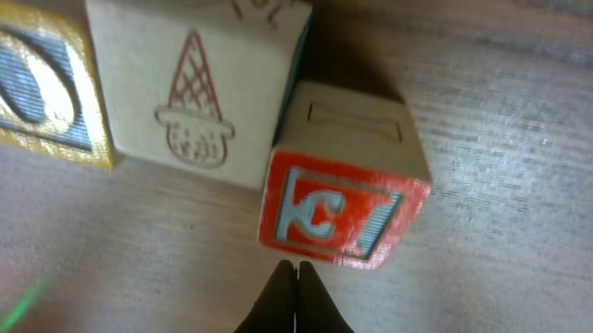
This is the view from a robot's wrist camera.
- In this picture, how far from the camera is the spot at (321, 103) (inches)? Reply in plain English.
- Measured from the camera, the spot at (321, 103) is 2.7 inches away.
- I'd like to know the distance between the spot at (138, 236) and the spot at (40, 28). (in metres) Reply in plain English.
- Measured point to point, the spot at (138, 236) and the spot at (40, 28) are 0.104 metres apart.
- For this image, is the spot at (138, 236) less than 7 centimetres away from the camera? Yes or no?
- No
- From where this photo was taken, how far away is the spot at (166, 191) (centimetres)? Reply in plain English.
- Measured from the camera, the spot at (166, 191) is 11.0 centimetres away.
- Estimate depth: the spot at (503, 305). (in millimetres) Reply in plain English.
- The estimated depth of the spot at (503, 305) from the camera is 125 millimetres.
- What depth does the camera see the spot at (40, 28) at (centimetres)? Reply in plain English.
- The depth of the spot at (40, 28) is 4.5 centimetres.
